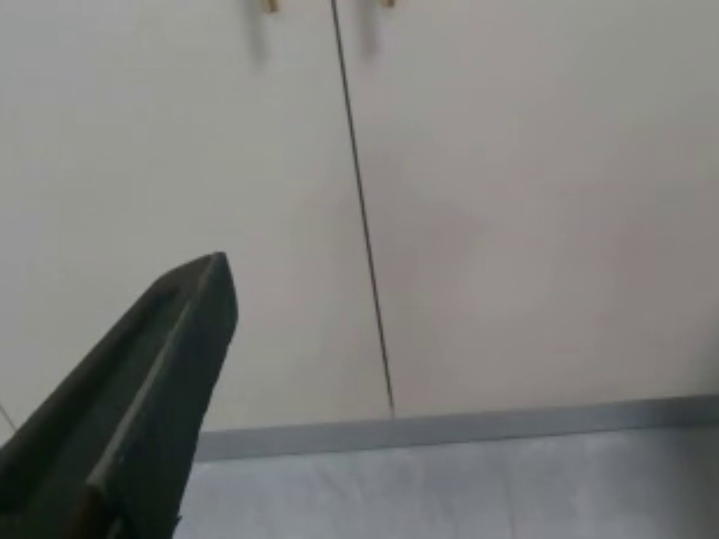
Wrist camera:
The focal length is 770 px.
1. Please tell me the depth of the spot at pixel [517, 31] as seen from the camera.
0.54 m or so.
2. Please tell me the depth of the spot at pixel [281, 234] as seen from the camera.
0.65 m or so.
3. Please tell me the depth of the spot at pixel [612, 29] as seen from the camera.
0.54 m or so.
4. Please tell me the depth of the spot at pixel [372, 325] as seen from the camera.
0.71 m or so.
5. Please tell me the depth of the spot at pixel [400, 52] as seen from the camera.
0.55 m or so.
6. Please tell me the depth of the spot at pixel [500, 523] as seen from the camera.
0.80 m or so.
